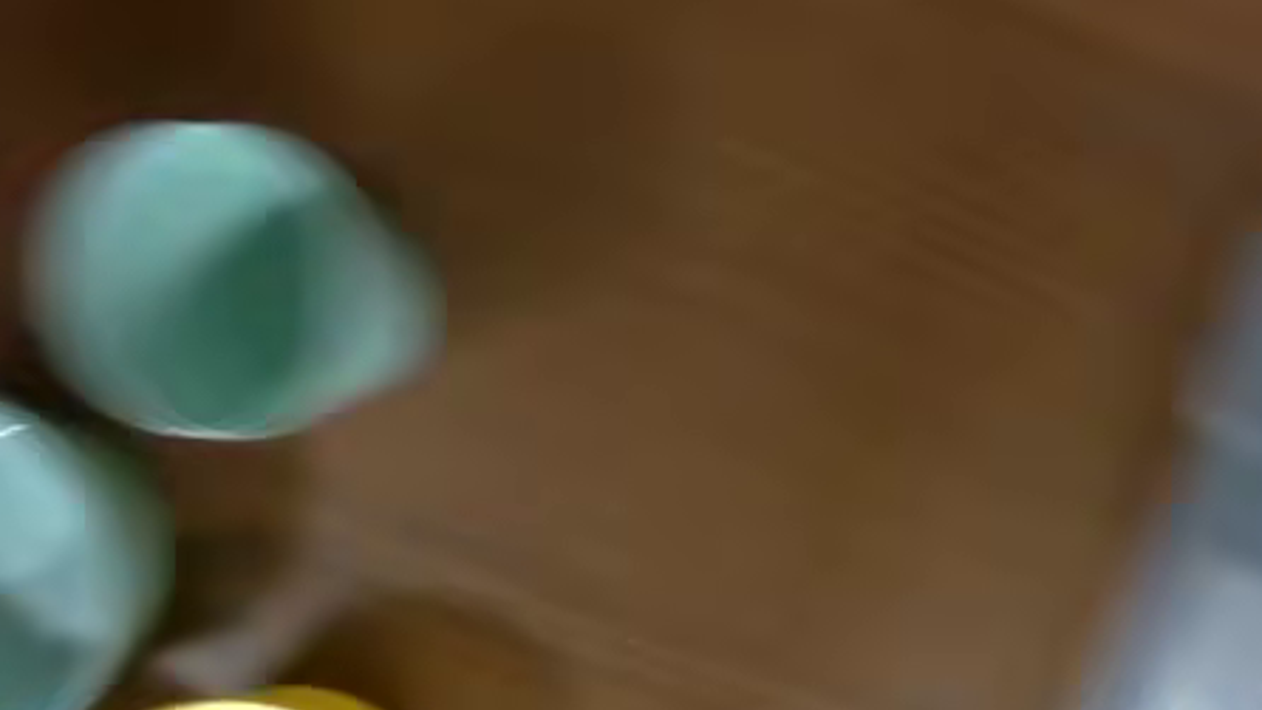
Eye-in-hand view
open gripper how much for the teal cup at column 230, row 295 (meters)?
Roughly 0.080 m.

Range to the teal cup at column 230, row 295 (meters)?
Roughly 0.309 m.

Roughly how long would you say the teal cup at column 230, row 295 is (meters)?
Roughly 0.143 m.

